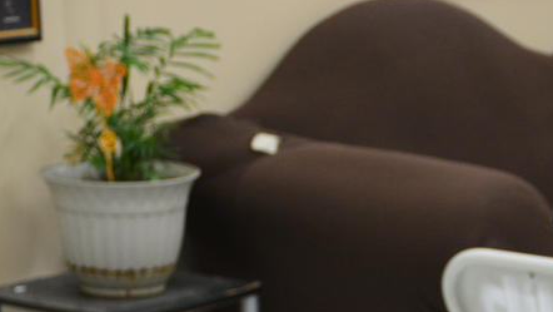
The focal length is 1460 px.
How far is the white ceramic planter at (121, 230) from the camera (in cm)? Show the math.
Opposite edges: (42, 174), (199, 174)
Real size ~ 32.5 cm
Size in the image = 199 - 42 = 157 px
Distance from the camera = focal length * real size / size in the image = 1460 * 32.5 / 157 = 302.2 cm
